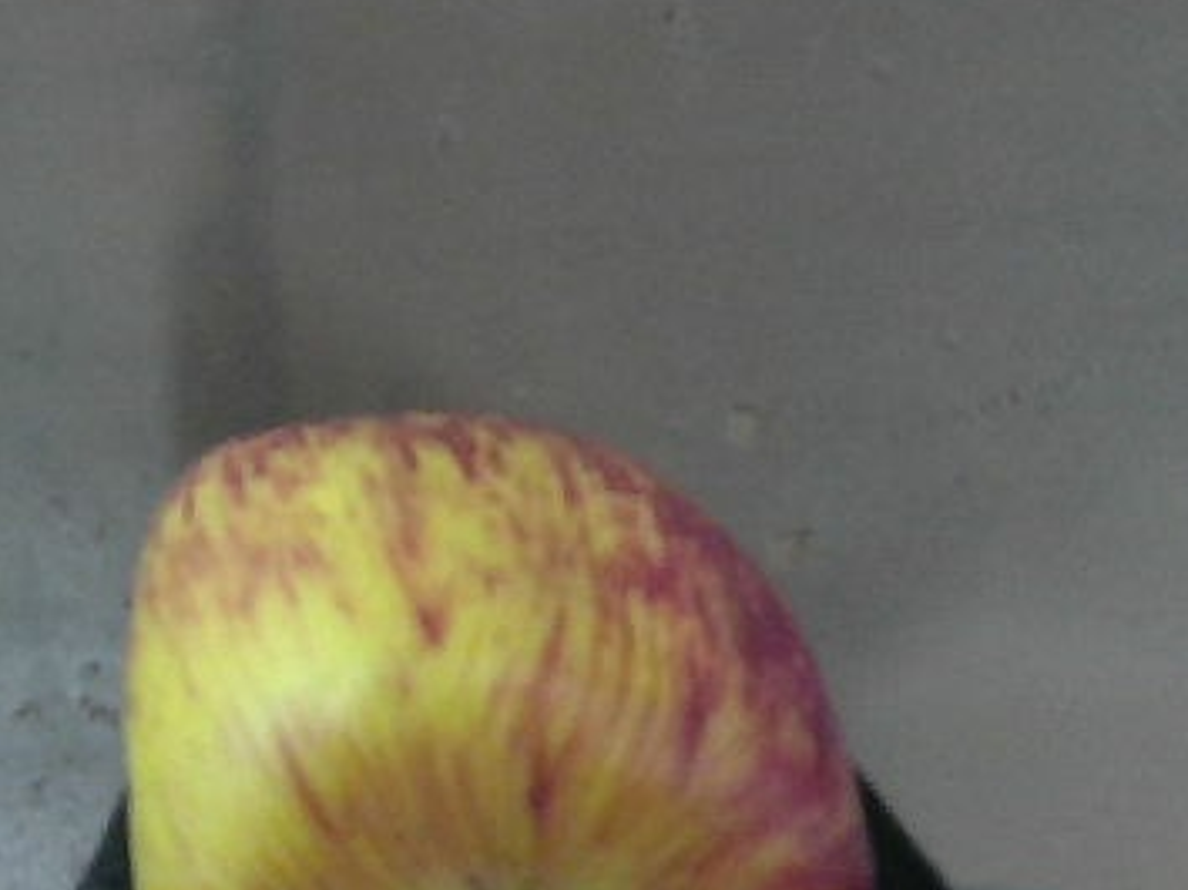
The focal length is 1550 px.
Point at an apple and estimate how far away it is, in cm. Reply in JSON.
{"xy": [491, 777], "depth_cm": 10.0}
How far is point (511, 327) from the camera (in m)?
0.16
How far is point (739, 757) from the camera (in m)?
0.10
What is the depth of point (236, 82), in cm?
16.1
